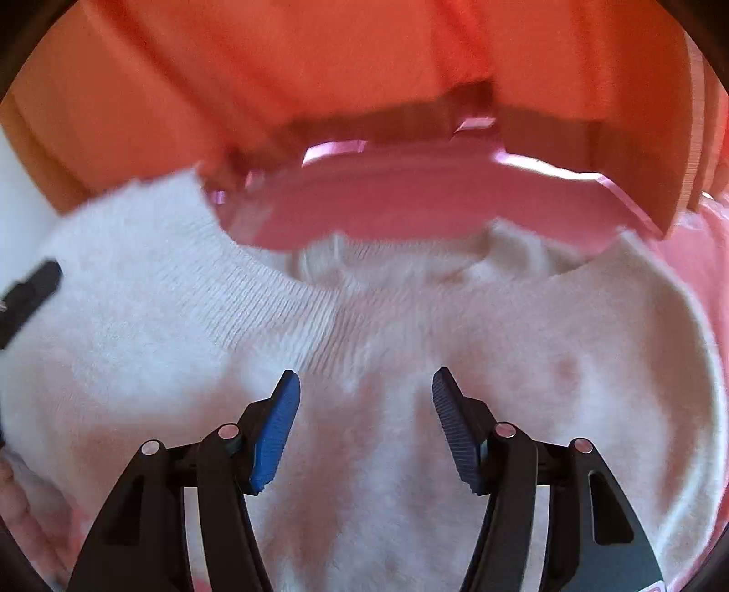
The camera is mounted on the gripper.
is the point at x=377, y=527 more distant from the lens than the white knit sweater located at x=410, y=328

no

